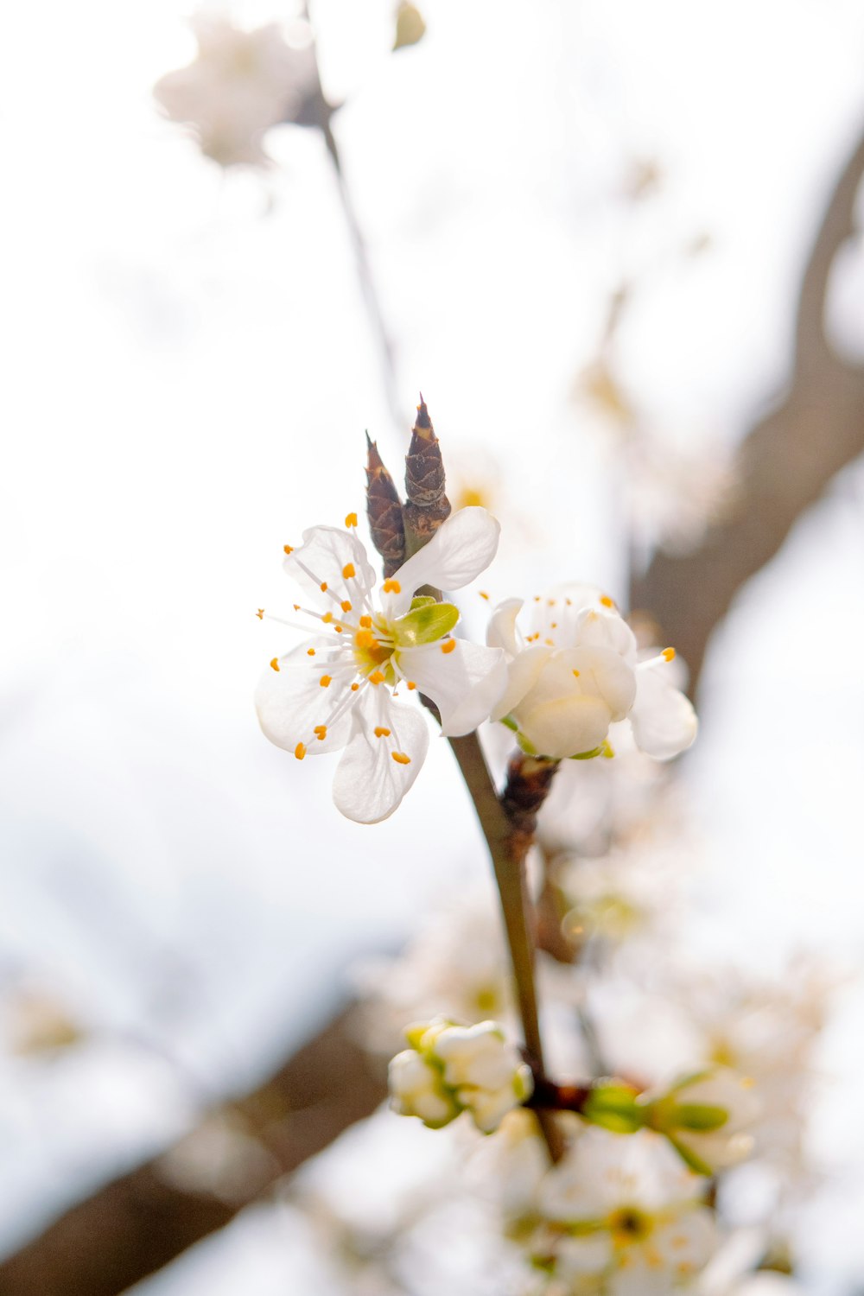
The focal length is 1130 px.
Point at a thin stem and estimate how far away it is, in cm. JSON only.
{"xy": [511, 905], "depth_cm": 8.6}
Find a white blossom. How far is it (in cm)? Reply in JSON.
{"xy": [380, 661], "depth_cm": 9.4}
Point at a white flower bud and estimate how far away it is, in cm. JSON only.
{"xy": [459, 1075], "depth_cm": 8.6}
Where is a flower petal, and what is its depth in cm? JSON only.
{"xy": [376, 756], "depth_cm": 8.5}
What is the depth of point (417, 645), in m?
0.085
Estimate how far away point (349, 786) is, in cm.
8.3
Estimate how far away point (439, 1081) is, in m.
0.088
